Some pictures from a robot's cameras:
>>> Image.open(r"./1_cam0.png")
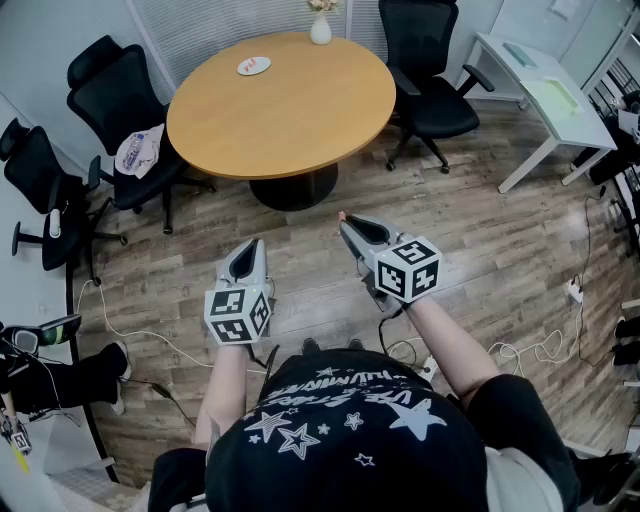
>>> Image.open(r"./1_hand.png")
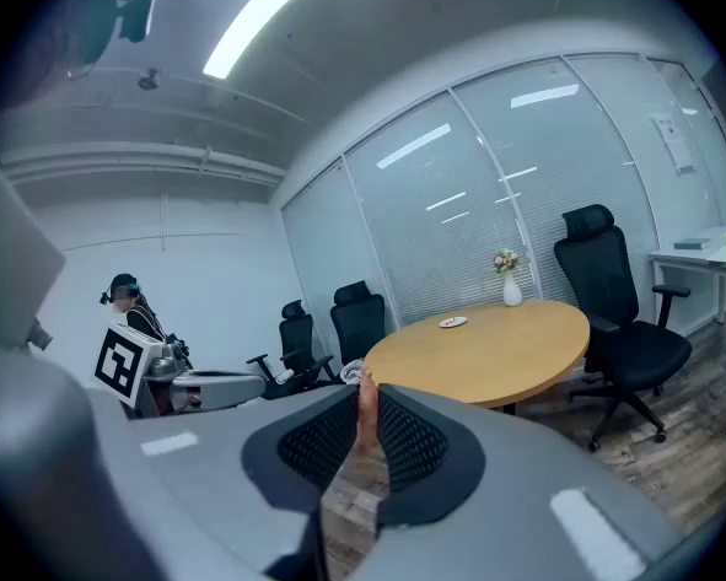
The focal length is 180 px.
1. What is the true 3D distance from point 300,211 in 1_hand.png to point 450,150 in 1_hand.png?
Just about 5.3 feet.
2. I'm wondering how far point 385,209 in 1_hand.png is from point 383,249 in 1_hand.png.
1.1 feet or so.
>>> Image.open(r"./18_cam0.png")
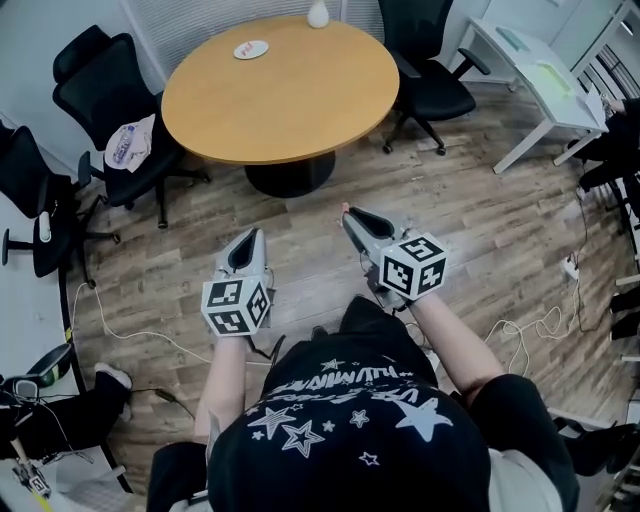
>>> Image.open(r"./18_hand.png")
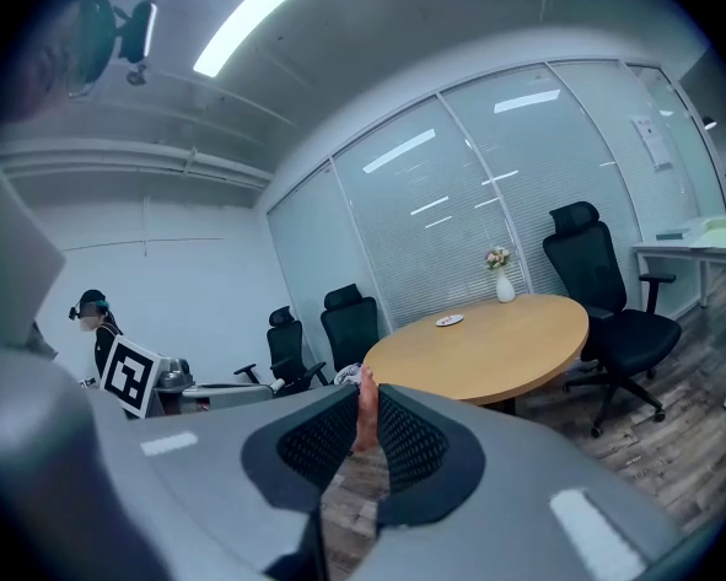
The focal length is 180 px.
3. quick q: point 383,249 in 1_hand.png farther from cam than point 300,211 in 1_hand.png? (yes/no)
No
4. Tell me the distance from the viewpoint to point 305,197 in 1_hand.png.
The depth is 6.3 feet.
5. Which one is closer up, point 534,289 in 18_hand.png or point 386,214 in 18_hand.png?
Point 534,289 in 18_hand.png is nearer the lens.
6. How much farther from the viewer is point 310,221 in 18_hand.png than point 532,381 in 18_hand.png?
It's 4.9 feet farther away.
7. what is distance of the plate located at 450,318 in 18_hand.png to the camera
3.2 feet or so.
